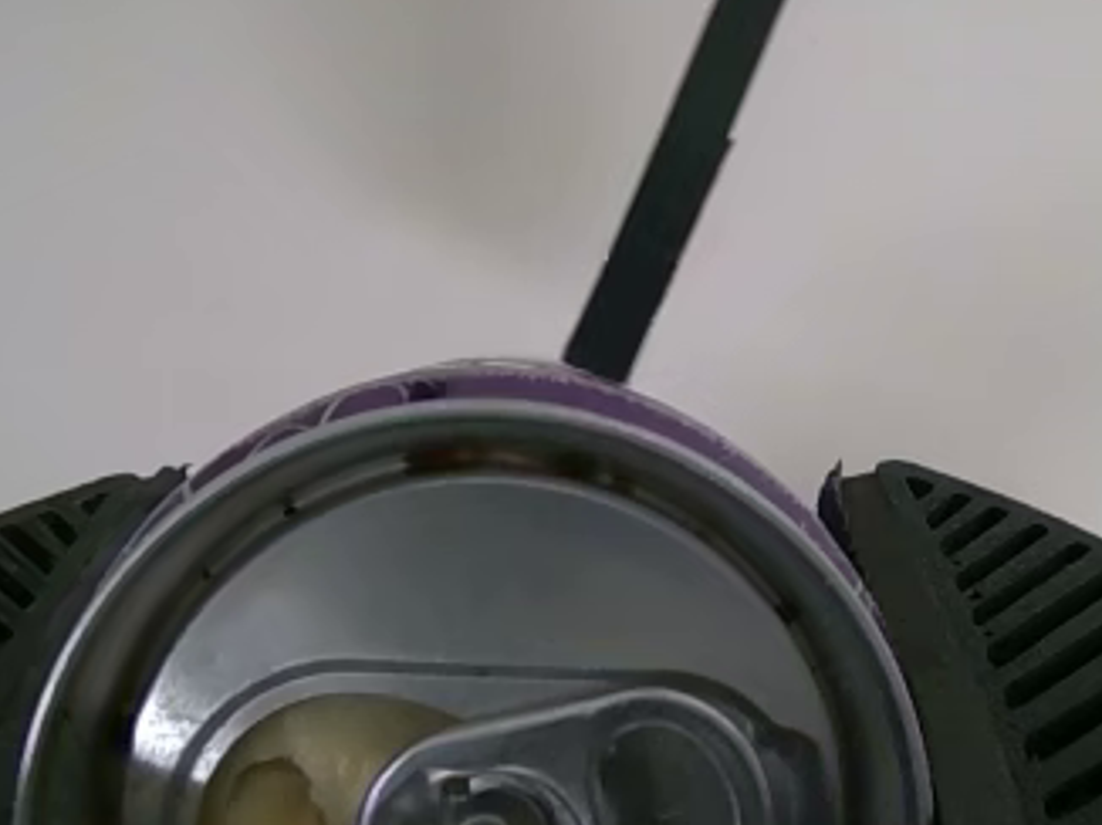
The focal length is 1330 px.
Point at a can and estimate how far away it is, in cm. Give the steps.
Pixel: (478, 792)
Edge pixels: (18, 797), (927, 797)
Span in the image = 927 - 18 = 909 px
Physical span: about 5.5 cm
Distance = focal length * physical span / span in the image = 1330 * 5.5 / 909 = 8.0 cm
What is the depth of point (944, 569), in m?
0.101
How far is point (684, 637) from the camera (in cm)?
8.4
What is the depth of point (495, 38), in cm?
34.9
